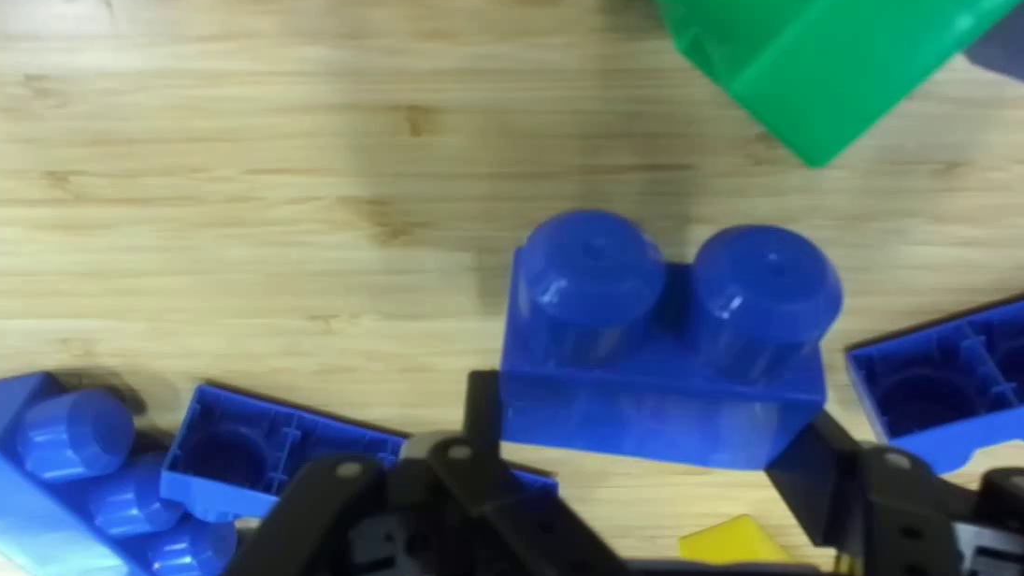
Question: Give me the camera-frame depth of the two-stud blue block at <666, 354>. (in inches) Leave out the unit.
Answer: 5.2

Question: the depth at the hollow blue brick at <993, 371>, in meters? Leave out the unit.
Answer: 0.188

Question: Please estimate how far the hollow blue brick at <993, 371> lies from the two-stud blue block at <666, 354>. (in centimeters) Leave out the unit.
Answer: 11.5

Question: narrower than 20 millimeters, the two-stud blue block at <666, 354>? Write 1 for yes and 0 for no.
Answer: 0

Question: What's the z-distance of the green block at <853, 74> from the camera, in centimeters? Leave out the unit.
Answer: 8.8

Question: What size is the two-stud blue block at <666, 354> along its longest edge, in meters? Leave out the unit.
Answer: 0.063

